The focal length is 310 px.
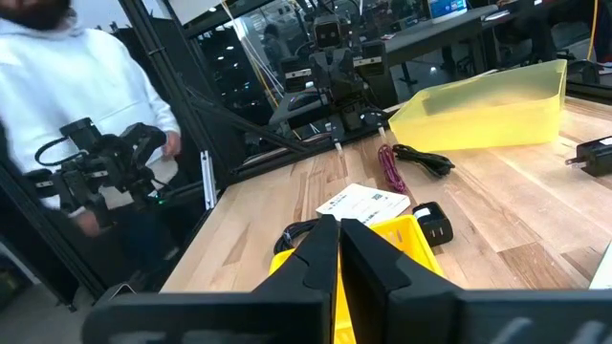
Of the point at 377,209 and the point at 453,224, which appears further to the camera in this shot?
the point at 377,209

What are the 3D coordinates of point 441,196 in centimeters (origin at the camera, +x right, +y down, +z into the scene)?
(18.0, 3.0, 42.7)

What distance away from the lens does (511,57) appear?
3032 millimetres

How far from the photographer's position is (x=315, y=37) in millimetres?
584

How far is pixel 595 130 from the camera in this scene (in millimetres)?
430

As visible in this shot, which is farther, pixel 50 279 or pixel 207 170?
pixel 50 279

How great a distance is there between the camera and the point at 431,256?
0.845ft

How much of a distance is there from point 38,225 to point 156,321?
9.517ft

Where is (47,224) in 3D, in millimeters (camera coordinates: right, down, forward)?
(-1891, 357, 2201)

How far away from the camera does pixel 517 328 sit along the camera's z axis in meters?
0.04

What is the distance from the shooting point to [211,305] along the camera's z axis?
0.114 feet

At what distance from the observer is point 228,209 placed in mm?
684

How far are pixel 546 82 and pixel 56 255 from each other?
3083mm

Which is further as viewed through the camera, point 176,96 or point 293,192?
point 176,96

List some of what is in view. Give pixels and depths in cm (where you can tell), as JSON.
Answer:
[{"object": "packet", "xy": [363, 203], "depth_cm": 47.1}, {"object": "person", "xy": [77, 105]}]

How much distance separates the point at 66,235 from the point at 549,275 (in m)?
2.86

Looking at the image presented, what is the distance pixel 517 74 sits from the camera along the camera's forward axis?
579mm

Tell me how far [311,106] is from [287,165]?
0.34 meters
